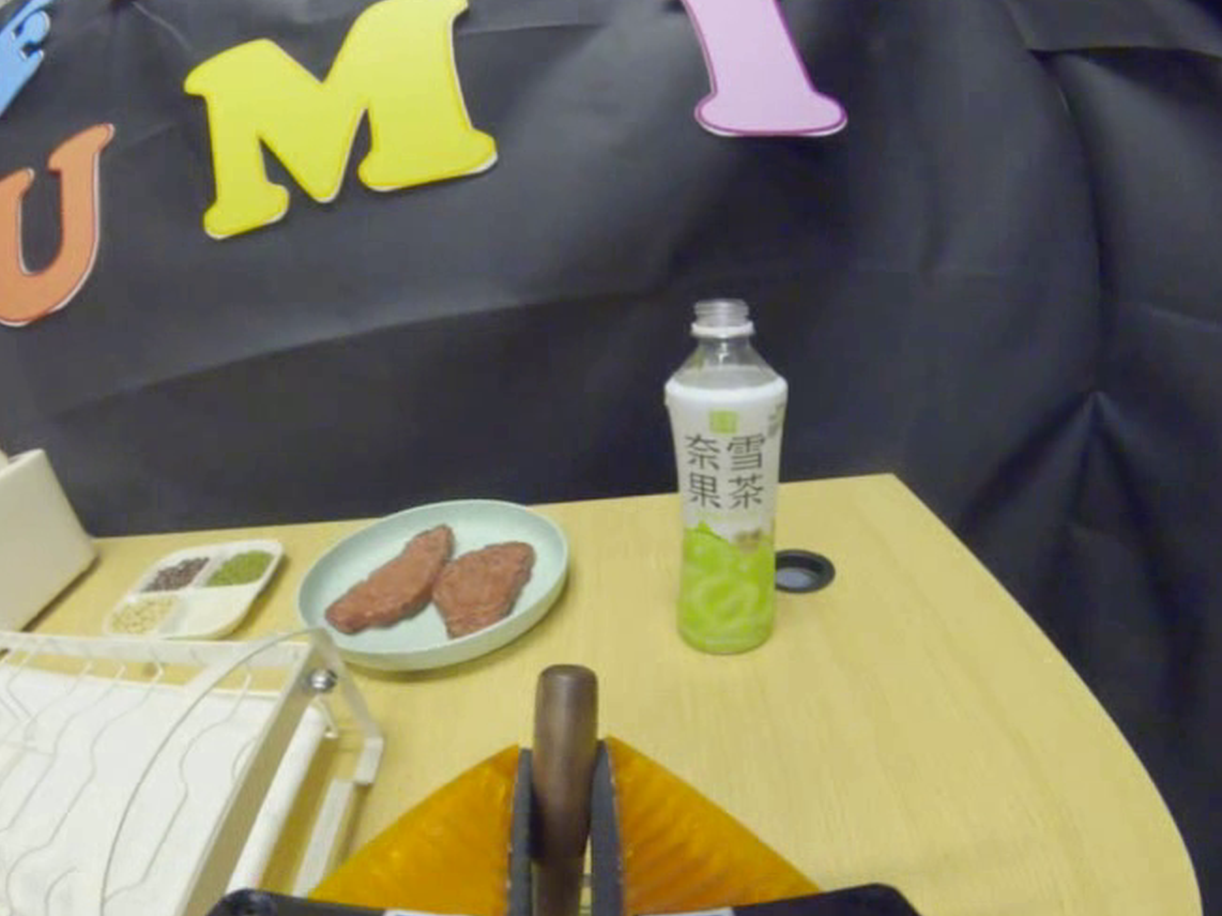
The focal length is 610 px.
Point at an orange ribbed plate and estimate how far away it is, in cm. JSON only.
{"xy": [689, 851], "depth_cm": 9.3}
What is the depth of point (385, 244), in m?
0.52
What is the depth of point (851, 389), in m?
0.56
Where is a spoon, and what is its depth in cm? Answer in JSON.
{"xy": [565, 742], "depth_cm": 12.5}
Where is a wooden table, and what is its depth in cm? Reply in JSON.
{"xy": [945, 761], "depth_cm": 22.9}
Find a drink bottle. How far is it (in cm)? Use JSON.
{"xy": [725, 477], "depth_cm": 26.8}
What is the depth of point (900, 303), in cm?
51.6
